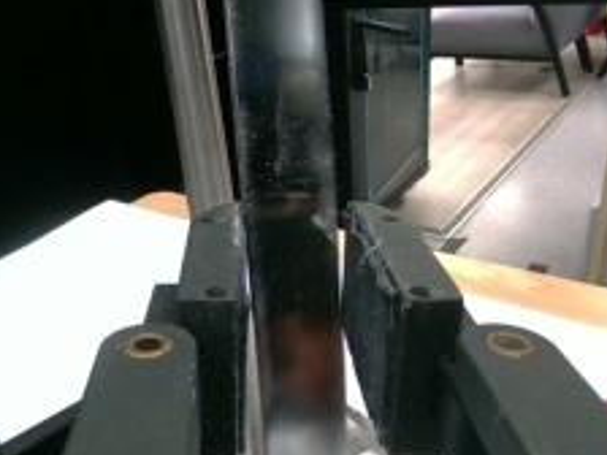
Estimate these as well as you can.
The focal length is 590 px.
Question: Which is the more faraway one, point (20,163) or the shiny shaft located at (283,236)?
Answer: point (20,163)

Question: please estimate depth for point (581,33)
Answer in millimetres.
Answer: around 3741 mm

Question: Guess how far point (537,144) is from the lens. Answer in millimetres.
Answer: around 2841 mm

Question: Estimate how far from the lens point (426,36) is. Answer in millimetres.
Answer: around 2251 mm

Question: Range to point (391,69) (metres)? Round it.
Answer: around 2.08 m

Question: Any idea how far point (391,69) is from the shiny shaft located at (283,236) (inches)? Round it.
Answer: around 82 in

